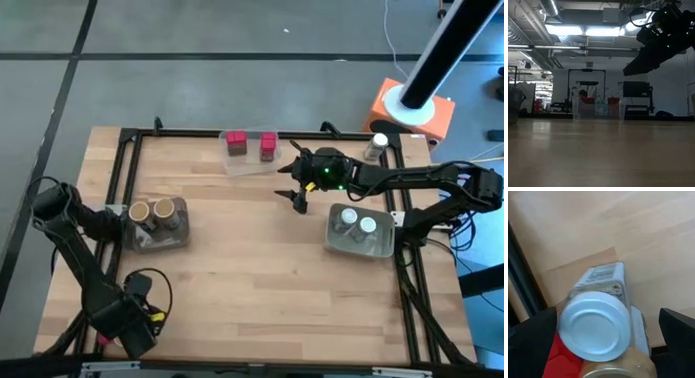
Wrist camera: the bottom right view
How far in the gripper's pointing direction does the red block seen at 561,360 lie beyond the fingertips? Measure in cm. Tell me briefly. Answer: Something like 2.1 cm.
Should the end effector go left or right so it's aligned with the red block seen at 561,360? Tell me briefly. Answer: Left!
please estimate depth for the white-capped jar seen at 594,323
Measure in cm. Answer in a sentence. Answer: It's about 10.4 cm away.
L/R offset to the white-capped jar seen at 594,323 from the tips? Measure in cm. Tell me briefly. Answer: Roughly 0.6 cm left.
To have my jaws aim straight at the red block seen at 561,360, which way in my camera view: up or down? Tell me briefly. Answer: Down, in its own frame.
